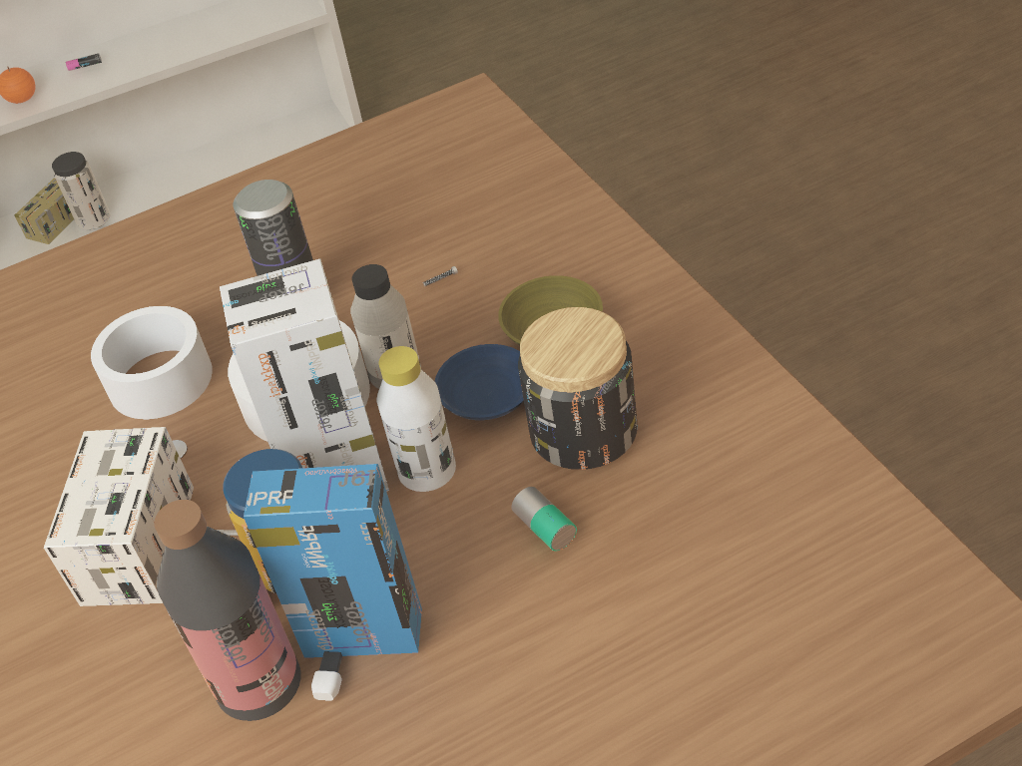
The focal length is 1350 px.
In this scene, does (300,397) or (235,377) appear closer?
(300,397)

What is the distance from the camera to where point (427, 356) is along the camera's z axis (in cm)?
120.3

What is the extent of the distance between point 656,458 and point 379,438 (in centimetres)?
23.5

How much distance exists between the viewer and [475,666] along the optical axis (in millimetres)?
976

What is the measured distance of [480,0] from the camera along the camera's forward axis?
126.12 inches

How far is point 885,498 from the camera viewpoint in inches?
40.70

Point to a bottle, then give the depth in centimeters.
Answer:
(414,422), 103.6 centimeters

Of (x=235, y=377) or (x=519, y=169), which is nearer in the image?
(x=235, y=377)

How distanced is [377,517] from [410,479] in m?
0.21

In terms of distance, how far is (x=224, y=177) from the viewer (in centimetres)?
281.0

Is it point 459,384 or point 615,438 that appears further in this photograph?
point 459,384

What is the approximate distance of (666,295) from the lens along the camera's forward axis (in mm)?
1219

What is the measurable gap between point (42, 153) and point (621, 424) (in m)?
2.05

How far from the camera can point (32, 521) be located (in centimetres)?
112.7

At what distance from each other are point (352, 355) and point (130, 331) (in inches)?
8.89

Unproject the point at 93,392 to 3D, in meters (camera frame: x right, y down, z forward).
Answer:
(-0.380, 0.009, 1.225)

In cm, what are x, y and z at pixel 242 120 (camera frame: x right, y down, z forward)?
(-58.0, -56.7, 290.1)

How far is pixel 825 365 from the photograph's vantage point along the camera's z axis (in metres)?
2.26
